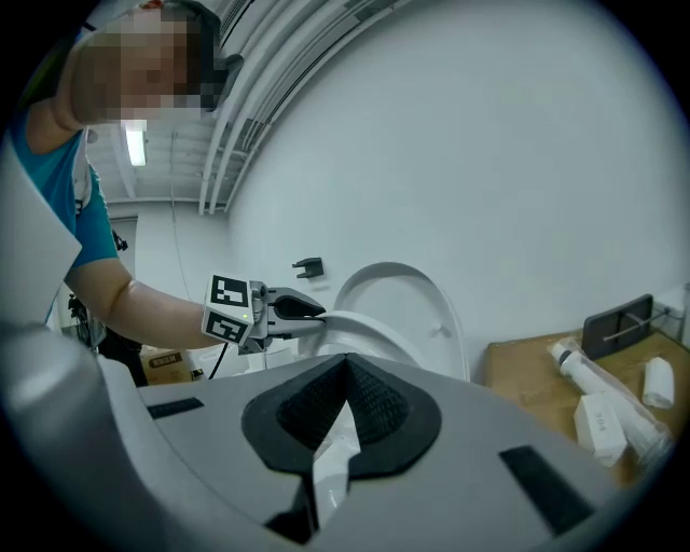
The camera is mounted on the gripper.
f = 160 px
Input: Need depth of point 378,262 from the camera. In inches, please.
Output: 16
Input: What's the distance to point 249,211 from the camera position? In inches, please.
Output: 64
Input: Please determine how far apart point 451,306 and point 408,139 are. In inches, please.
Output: 26
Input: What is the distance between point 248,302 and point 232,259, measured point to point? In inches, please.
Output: 106
